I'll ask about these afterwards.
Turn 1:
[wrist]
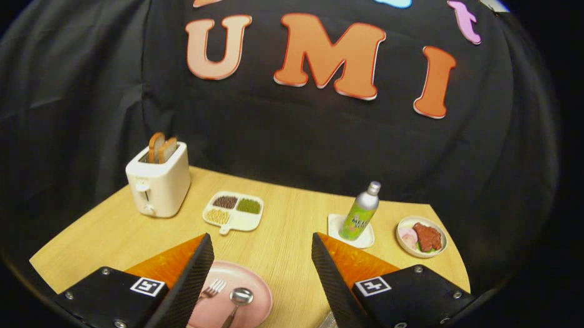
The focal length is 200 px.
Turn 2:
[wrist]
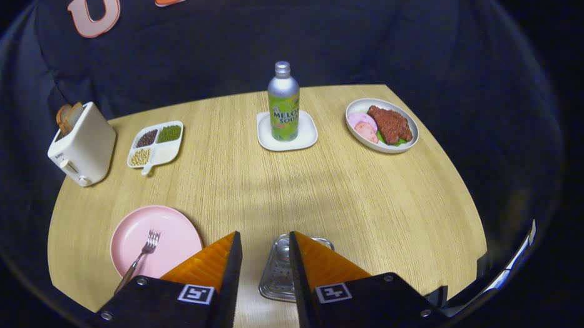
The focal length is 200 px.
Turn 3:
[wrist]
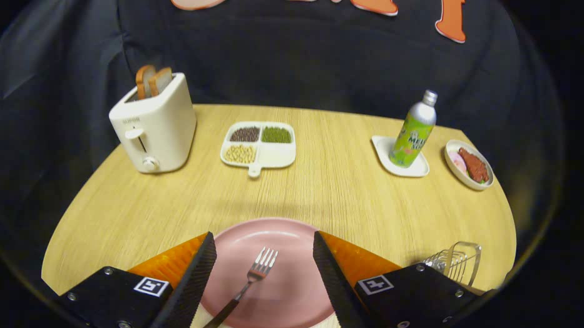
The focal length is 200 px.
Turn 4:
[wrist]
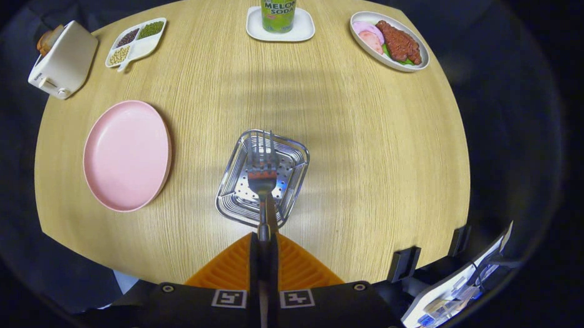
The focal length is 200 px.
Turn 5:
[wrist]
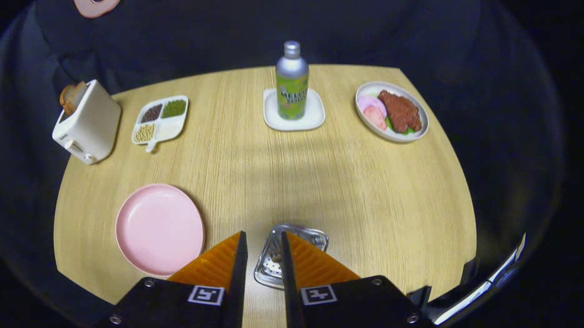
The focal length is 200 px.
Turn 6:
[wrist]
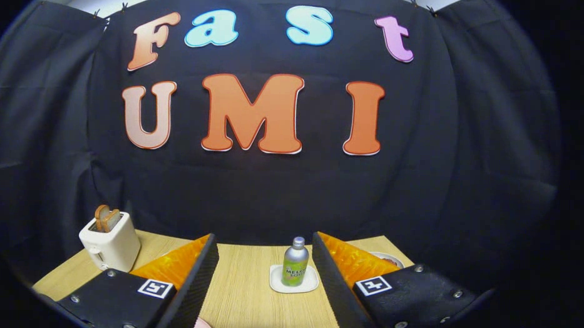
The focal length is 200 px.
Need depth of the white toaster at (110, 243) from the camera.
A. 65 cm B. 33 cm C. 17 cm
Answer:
B
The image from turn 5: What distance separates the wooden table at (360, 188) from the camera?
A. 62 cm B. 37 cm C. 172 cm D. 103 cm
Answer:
B
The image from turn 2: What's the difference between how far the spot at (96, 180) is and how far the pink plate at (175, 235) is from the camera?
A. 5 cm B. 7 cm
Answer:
A
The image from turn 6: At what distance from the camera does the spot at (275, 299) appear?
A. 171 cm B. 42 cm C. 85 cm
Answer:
B
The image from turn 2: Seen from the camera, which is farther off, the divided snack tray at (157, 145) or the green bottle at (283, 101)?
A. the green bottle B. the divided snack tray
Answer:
B
